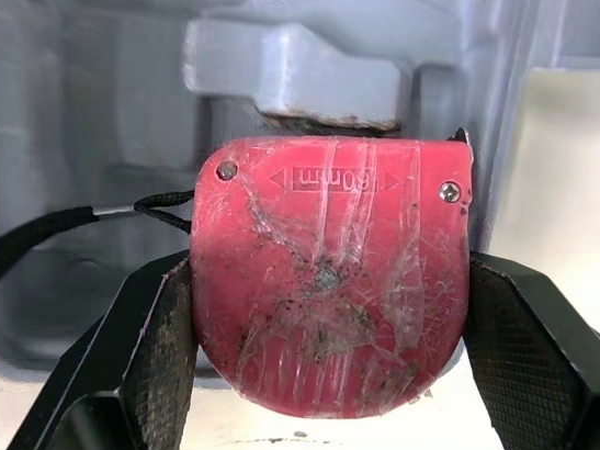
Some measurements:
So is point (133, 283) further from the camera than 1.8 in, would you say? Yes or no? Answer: Yes
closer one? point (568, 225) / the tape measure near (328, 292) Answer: The tape measure near (328, 292)
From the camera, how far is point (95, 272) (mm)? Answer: 104 mm
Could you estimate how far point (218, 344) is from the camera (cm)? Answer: 8.2 cm
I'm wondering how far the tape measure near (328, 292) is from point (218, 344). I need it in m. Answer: 0.023 m
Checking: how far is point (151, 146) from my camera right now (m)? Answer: 0.101 m
